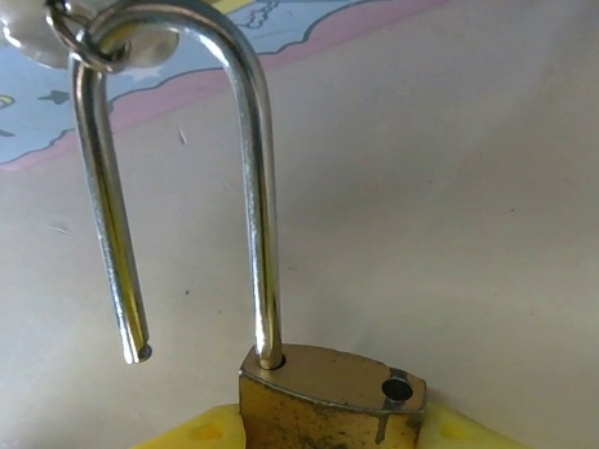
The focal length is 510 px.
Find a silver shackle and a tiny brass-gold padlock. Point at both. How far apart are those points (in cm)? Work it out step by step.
Silver shackle: pixel (176, 10), depth: about 5.6 cm
Tiny brass-gold padlock: pixel (331, 417), depth: about 7.7 cm
Offset in the image plane: about 5.5 cm
Depth offset = 7.7 - 5.6 = 2.1 cm
Distance = sqrt(offset in the image plane^2 + depth offset^2) = sqrt(5.5^2 + 2.1^2) = 5.9 cm
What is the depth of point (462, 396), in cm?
8.9
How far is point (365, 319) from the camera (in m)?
0.095
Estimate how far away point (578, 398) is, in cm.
8.1
